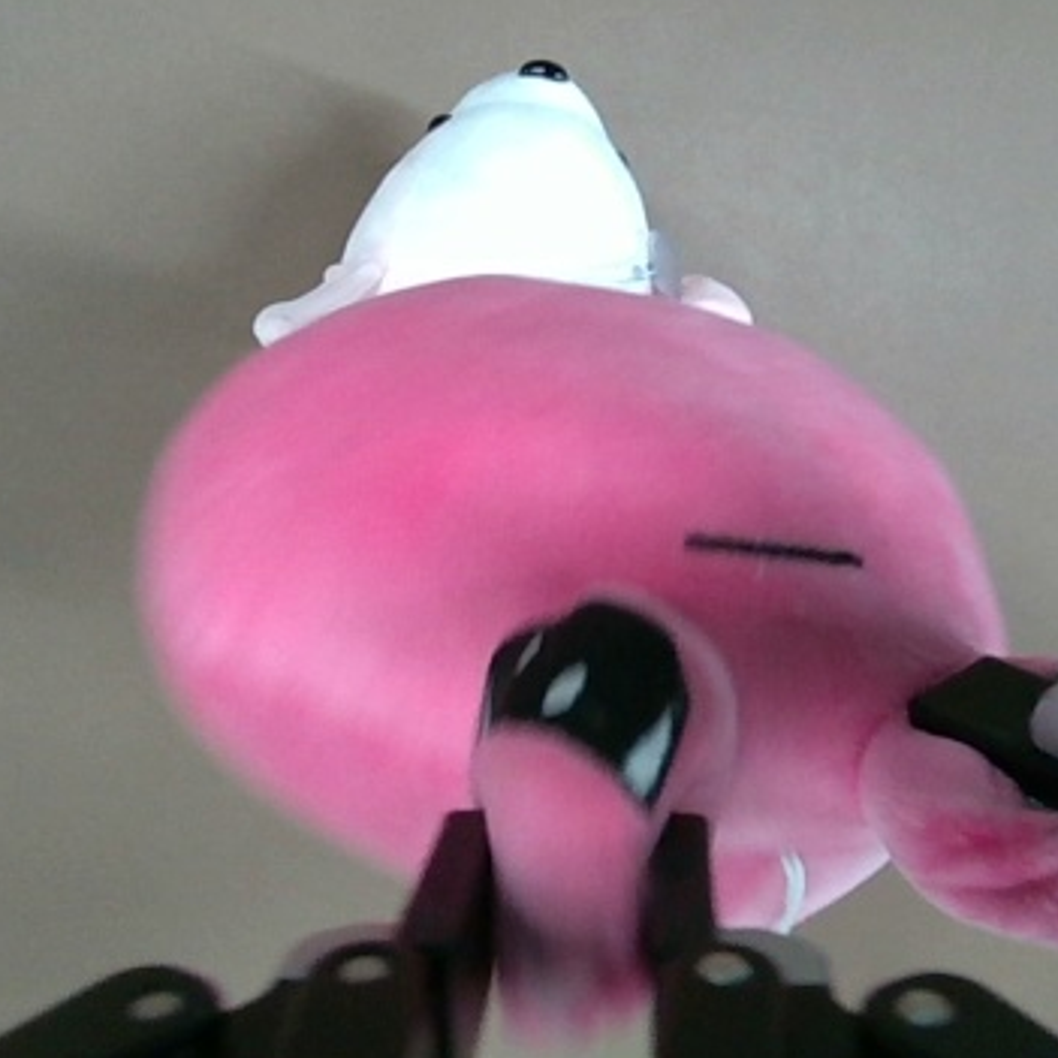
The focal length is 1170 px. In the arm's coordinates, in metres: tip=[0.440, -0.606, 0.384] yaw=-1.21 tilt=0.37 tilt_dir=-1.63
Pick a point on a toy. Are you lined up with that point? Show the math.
Toy: pixel (571, 559)
Where the gripper would land: (572, 924)
Offset right in the picture ≈ 0.013 m
Offset up in the picture ≈ 0.040 m
Picture right, in the arm's axes = (cos(yaw), sin(yaw)) = (cos(-1.21), sin(-1.21)) = (0.353, -0.936)
Picture up, in the arm's axes = (-sin(yaw), cos(yaw)) = (0.936, 0.353)
Move = offset right × picture right + offset up × picture up = 0.013 × (0.353, -0.936) + 0.040 × (0.936, 0.353) = (0.042, 0.002) m
Goal = tip + move = (0.440, -0.606) + (0.042, 0.002) = (0.482, -0.604) m
Length of the move = √(0.042² + 0.002²) = 0.042 m
Lined up (within 0.02 m)? 0.042 ≥ 0.02, so no
